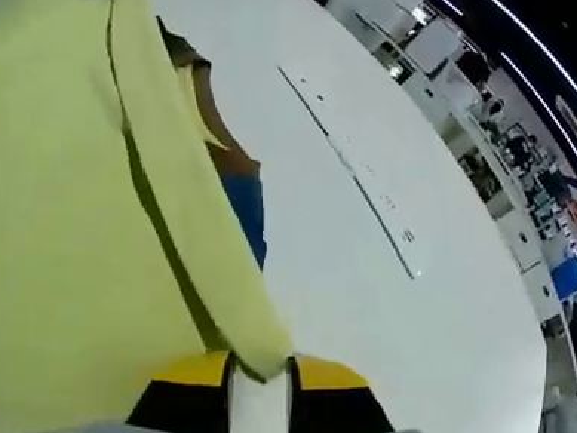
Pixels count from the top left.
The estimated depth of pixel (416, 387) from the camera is 21 cm.
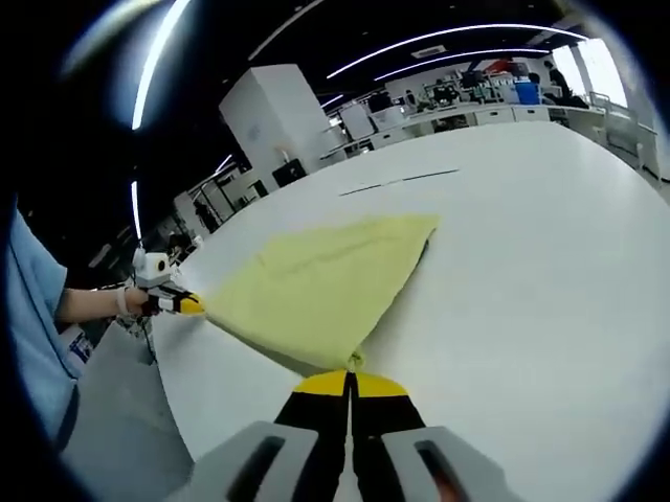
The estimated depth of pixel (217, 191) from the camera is 548 cm.
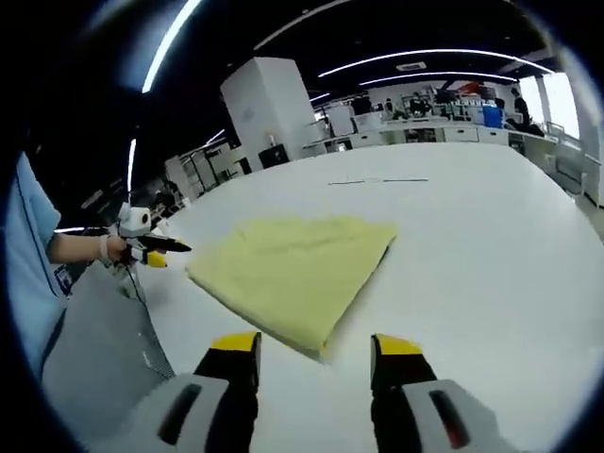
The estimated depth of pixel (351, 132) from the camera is 222 cm.
